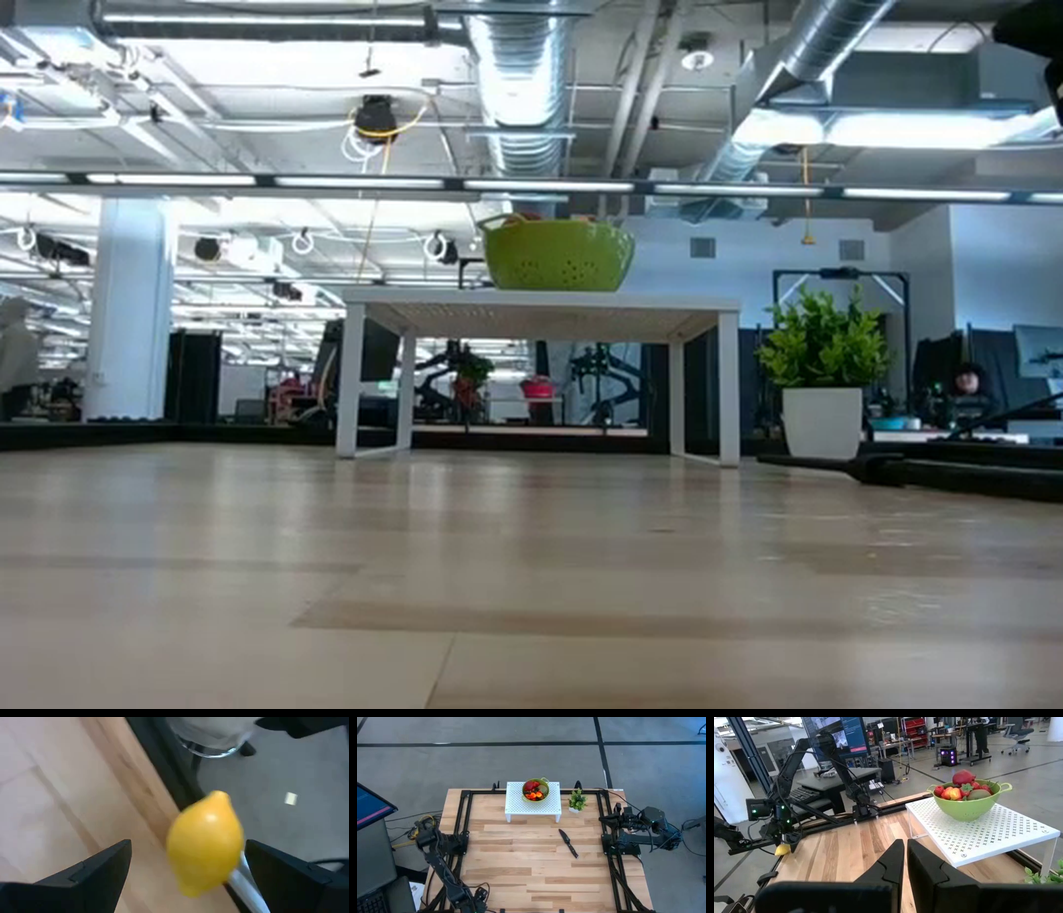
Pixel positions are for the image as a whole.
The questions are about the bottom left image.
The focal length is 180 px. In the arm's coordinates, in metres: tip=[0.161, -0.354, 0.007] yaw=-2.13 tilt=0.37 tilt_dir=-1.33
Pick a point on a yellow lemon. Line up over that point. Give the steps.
Yellow lemon: at (204, 843)
Spot straight below the gripper: (191, 847)
Gap right in the picture: about 0.000 m
Gap up in the picture: about 0.007 m
Picture right, in the arm's axes = (cos(yaw), sin(yaw)) = (cos(-2.13), sin(-2.13)) = (-0.531, -0.848)
Picture up, in the arm's axes = (-sin(yaw), cos(yaw)) = (0.848, -0.531)
Move = gap right * picture right + gap up * picture up = 0.000 * (-0.531, -0.848) + 0.007 * (0.848, -0.531) = (0.006, -0.004) m
New position = tip + move = (0.161, -0.354) + (0.006, -0.004) = (0.167, -0.358) m
Length of the move = sqrt(0.006^2 + (-0.004)^2) = 0.007 m
Lined up before the move (within 0.02 m)? 0.007 < 0.02, so yes
